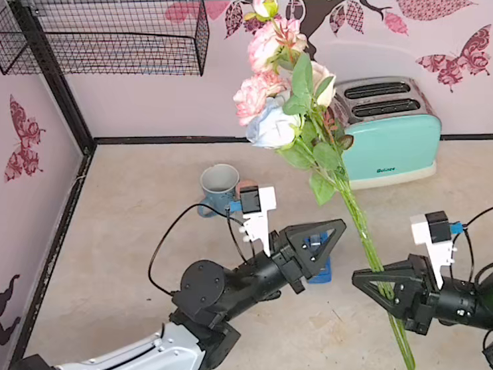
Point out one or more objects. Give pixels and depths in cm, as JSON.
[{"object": "black wire basket", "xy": [27, 35], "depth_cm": 98.0}]
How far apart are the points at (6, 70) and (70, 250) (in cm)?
38.0
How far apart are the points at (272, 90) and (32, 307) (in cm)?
76.1
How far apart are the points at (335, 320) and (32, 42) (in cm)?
82.1
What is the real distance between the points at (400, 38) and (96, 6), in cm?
63.5
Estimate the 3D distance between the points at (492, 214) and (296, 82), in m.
0.289
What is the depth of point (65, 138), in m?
1.187
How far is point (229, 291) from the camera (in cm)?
56.4
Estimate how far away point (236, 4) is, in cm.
99.8
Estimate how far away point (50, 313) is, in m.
0.939
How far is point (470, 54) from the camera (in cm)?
111.4
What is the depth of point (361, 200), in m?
1.105
